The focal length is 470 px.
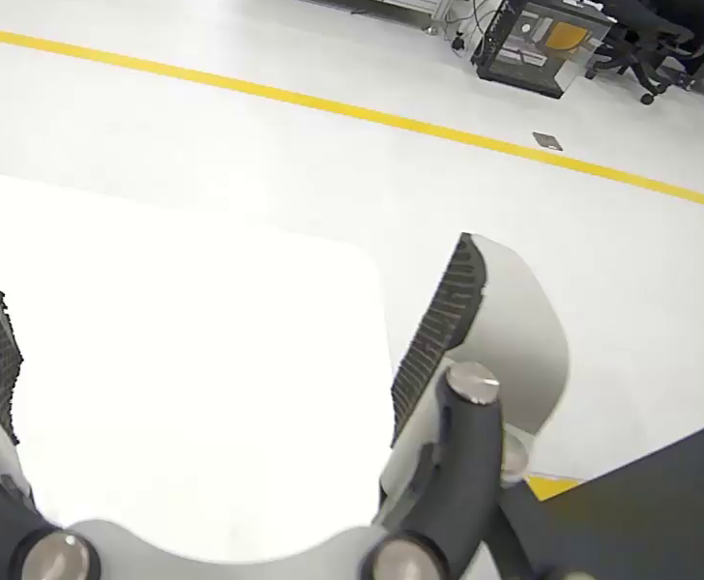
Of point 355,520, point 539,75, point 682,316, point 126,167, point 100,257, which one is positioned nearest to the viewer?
point 355,520

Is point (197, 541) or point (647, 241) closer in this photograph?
point (197, 541)

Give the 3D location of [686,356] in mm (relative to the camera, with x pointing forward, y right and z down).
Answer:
(1654, 1017, 205)

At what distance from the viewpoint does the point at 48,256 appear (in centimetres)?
34.1

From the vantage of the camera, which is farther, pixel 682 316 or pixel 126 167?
pixel 682 316

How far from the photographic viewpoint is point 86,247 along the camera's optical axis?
14.10 inches

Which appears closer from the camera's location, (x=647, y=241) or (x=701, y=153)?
(x=647, y=241)

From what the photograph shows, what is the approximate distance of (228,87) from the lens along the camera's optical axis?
1.801m

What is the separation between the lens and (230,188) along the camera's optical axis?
4.764ft

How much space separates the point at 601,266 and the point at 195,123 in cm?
153.3

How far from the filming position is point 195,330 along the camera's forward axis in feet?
1.143

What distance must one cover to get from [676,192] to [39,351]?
2.712m

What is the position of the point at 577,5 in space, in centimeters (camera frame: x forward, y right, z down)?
(246.5, 112.7, -142.3)

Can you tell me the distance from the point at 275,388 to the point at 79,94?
5.553 feet

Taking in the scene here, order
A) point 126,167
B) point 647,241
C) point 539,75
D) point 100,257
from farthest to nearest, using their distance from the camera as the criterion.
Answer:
point 539,75, point 647,241, point 126,167, point 100,257

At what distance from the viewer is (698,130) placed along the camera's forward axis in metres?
2.993

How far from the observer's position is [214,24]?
211.0cm

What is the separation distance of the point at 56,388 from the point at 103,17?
2.281 m

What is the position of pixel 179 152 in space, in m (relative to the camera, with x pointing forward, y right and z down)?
(1.477, -0.592, -0.462)

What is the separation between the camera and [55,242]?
1.151ft

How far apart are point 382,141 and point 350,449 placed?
1.695 metres

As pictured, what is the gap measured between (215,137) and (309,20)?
1278 millimetres

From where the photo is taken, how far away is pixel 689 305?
182.5 centimetres
